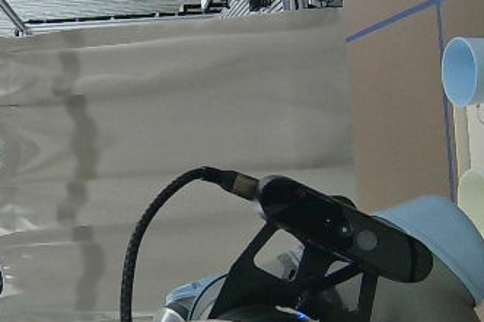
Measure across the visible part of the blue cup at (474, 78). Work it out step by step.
Actual size: about 6.8 cm
Opposite edges: (468, 39), (479, 102)
Apparent size = sqrt((479 - 468)^2 + (102 - 39)^2) = 64 px
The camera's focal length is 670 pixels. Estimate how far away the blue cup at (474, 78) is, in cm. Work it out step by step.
Depth = focal length * actual size / apparent size = 670 * 6.8 / 64 = 71.2 cm
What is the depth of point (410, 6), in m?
1.04
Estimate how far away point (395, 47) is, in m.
1.10
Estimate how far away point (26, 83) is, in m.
1.91
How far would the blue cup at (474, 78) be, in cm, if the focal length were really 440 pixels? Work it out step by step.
Depth = focal length * actual size / apparent size = 440 * 6.8 / 64 = 46.8 cm
